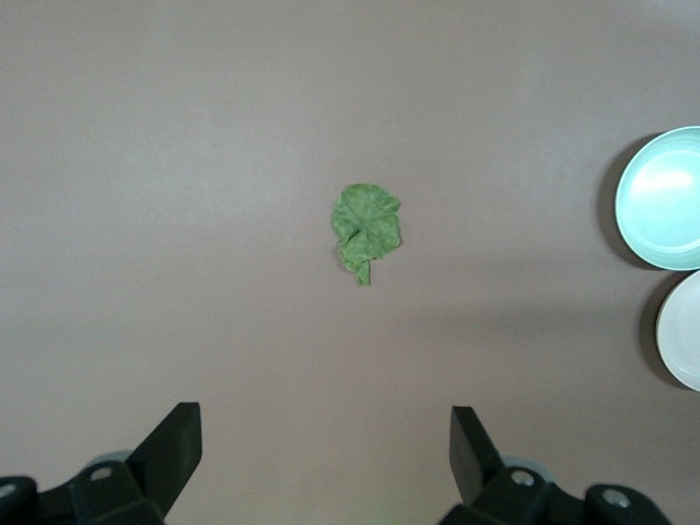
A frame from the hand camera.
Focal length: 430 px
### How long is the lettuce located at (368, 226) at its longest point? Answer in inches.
5.8 in

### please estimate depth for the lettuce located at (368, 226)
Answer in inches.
24.5 in

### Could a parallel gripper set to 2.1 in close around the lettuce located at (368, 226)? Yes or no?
no

